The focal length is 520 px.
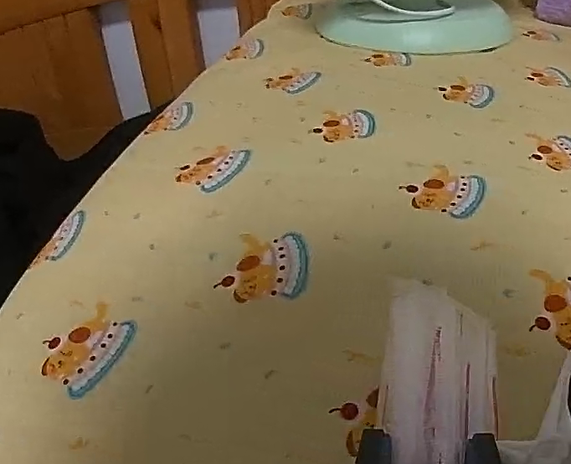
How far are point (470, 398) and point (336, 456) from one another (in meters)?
0.042

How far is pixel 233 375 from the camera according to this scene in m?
0.162

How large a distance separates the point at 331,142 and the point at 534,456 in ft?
0.640

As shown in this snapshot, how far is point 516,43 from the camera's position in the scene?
15.19 inches

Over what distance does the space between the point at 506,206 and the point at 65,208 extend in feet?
2.074

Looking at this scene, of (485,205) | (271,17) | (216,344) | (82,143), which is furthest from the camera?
(82,143)

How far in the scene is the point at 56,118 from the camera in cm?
78.8

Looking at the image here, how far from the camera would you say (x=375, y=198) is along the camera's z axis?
8.85 inches

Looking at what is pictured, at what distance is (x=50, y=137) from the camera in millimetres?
814

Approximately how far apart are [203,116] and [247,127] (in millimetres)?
38

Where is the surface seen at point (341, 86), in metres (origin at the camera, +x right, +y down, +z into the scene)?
(0.033, -0.095, 0.328)

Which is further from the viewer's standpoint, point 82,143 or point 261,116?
point 82,143

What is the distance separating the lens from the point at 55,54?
0.714 m

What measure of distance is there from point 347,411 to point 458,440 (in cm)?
4.2

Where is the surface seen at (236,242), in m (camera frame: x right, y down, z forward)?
(-0.020, 0.004, 0.214)

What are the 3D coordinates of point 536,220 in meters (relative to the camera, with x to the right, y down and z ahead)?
(0.106, -0.007, 0.201)

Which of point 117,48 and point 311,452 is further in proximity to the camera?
point 117,48

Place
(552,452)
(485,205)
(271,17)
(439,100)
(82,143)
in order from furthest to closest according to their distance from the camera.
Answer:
(82,143) > (271,17) > (439,100) > (485,205) > (552,452)

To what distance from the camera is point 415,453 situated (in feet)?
0.359

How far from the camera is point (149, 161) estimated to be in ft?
0.921

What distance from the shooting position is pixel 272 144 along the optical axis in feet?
0.897

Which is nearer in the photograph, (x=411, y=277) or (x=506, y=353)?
(x=506, y=353)

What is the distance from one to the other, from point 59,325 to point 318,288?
10.5 centimetres
